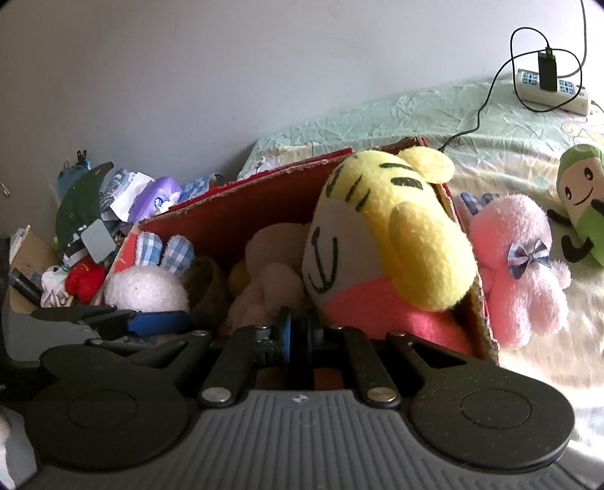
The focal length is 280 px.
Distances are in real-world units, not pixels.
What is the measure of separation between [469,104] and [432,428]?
0.545 meters

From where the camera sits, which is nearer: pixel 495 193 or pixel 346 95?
pixel 495 193

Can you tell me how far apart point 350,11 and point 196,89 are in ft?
1.260

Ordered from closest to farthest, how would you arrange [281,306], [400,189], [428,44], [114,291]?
[400,189]
[281,306]
[114,291]
[428,44]

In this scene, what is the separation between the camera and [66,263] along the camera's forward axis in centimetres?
57.0

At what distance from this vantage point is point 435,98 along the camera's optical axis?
0.460m

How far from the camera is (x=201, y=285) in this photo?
271 millimetres

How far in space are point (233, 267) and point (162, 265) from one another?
7.8 cm

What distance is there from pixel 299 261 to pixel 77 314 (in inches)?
6.73

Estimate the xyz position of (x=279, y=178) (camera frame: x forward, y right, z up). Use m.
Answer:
(0.213, -0.018, 0.051)

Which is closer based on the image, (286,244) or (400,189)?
(400,189)

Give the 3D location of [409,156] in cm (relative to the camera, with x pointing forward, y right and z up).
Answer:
(14.0, 5.8, 4.8)

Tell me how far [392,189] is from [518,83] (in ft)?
1.695

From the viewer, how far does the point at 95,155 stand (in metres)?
0.712

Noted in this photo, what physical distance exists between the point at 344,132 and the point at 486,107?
0.917 ft

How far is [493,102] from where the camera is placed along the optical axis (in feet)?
1.249

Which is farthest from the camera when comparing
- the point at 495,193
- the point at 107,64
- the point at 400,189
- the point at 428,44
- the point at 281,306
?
the point at 107,64

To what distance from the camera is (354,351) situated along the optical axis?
0.077 m

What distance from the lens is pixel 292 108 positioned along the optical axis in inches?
22.86

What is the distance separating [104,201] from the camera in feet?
1.765

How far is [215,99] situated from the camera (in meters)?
0.577

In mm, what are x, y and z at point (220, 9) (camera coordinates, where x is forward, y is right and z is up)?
(406, -167, 480)

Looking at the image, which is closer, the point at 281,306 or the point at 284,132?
the point at 281,306
